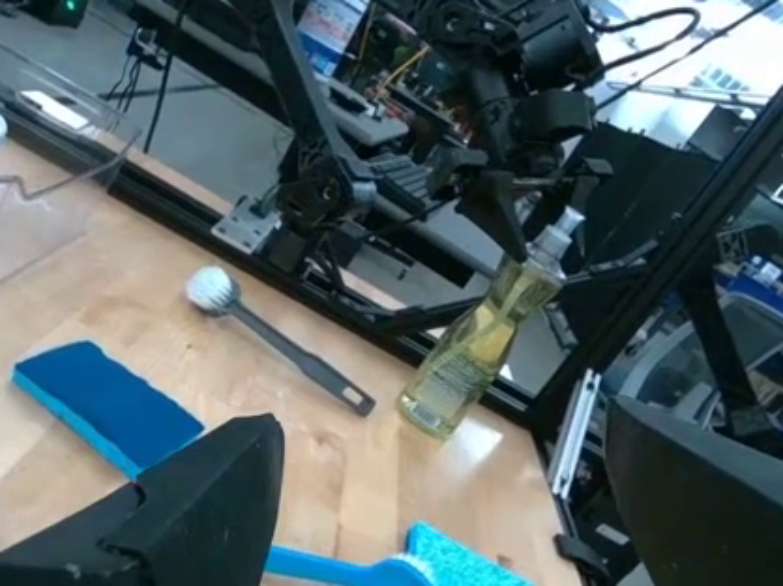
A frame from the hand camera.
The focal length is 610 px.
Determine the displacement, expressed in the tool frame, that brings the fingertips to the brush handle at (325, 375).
6.3 cm to the left / 18.4 cm down / 40.2 cm forward
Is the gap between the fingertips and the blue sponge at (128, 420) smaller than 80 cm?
Yes
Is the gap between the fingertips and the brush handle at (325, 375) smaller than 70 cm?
Yes
